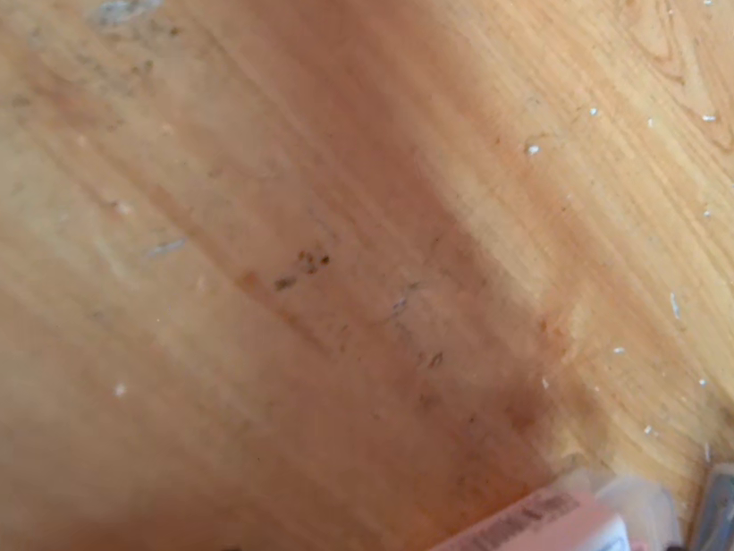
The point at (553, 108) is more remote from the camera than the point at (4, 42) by 1.8 inches.
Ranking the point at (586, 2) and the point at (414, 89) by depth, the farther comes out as the point at (586, 2).
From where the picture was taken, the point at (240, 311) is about 4.3 inches away.
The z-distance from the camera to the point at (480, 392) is 5.0 inches.
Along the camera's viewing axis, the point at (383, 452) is 4.6 inches out.
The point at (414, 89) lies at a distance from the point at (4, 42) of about 2.8 inches.
